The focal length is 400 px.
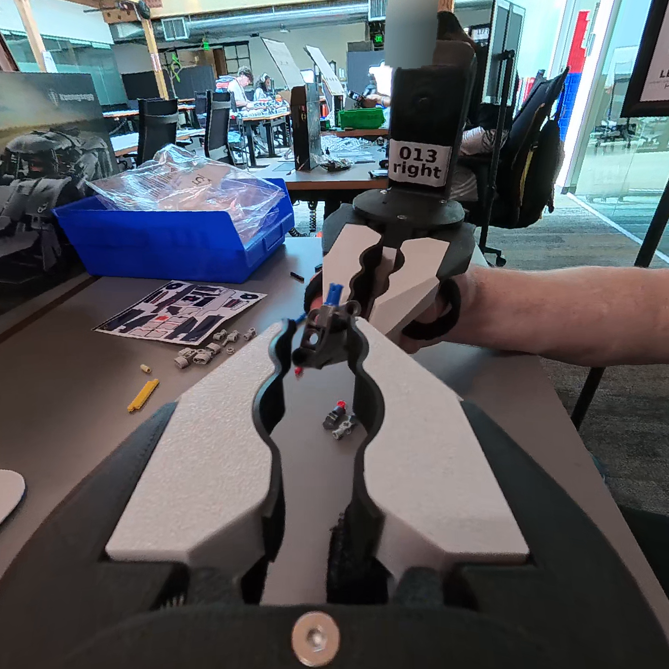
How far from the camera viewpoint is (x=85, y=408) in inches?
13.26

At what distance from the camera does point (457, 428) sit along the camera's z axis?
0.282 ft

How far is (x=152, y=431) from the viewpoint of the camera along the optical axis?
0.270 ft

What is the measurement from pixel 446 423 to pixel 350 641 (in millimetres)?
50

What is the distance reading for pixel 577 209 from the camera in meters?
3.58

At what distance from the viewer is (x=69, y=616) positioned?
51 mm

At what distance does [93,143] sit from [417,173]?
0.59 m

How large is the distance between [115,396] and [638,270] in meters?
0.48

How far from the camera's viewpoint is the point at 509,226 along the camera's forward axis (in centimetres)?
210.2

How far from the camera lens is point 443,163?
266mm

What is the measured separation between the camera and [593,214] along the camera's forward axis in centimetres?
342.4

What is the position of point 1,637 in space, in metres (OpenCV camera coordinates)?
(-0.044, 0.040, 0.048)

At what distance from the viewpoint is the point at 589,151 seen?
3808 millimetres

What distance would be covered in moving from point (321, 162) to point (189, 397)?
1976 millimetres

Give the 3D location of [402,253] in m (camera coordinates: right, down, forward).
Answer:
(0.037, -0.044, 0.227)

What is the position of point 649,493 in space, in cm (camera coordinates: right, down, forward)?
(87.0, 44.5, 110.9)

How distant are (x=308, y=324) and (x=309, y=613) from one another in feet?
0.34
